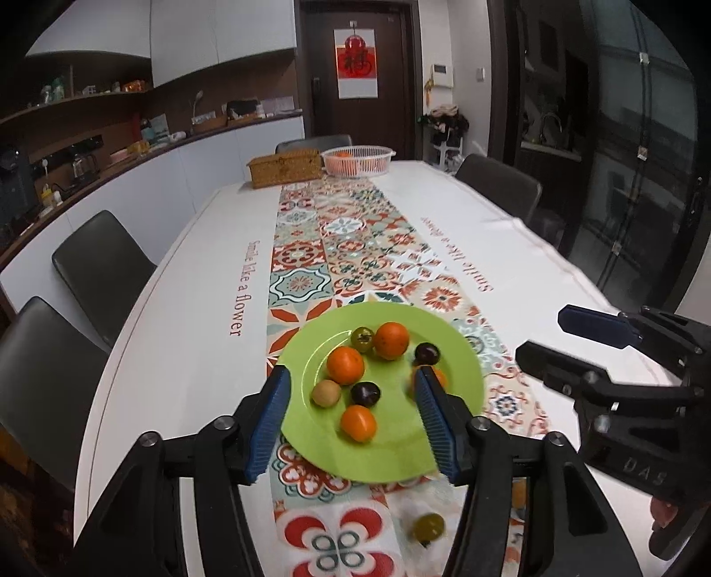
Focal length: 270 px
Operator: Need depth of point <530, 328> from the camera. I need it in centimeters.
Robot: Its depth is about 32.1 centimeters.
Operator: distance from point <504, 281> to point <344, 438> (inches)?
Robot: I get 13.8 inches.
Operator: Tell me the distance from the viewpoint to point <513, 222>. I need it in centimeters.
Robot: Approximately 56.4 centimeters.
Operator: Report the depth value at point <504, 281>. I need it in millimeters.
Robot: I'd estimate 402 millimeters.
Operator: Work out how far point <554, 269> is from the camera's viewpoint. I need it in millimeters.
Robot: That's 426 millimeters.
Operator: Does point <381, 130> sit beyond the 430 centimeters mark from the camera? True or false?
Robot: False
